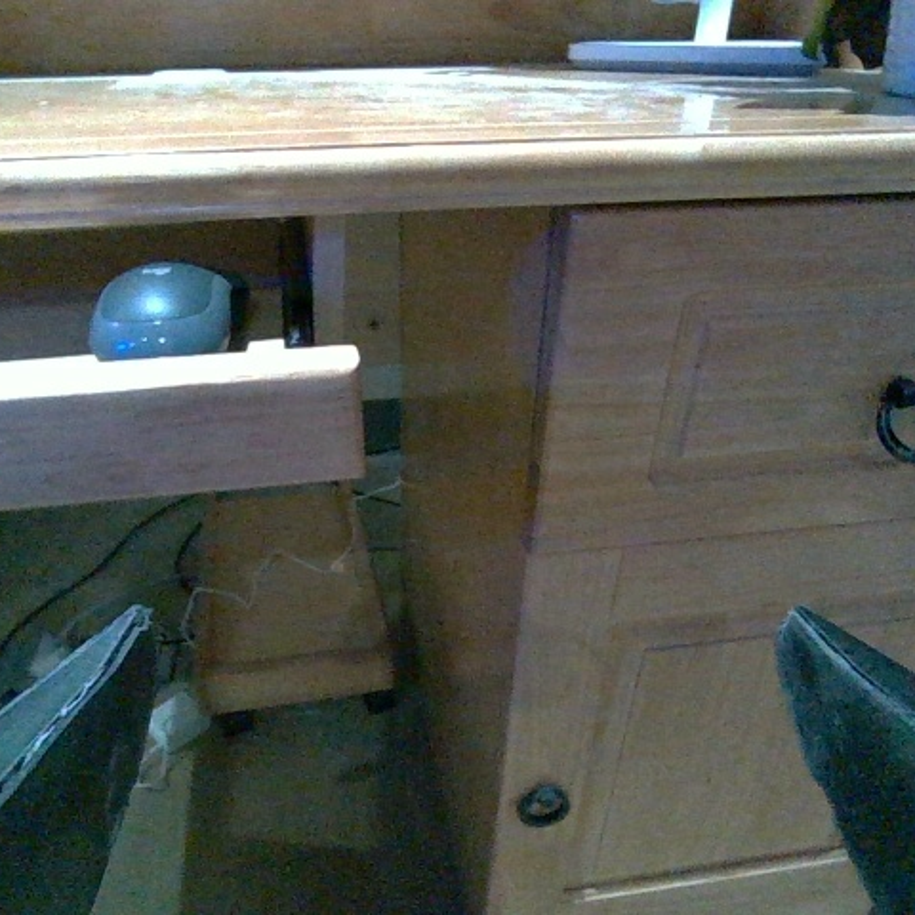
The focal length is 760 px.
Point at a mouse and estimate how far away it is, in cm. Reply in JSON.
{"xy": [166, 305], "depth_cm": 28.7}
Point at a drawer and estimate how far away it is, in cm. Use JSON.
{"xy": [727, 342], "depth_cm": 38.1}
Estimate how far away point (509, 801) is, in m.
0.574
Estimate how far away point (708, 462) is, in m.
0.422
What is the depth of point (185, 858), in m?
0.882
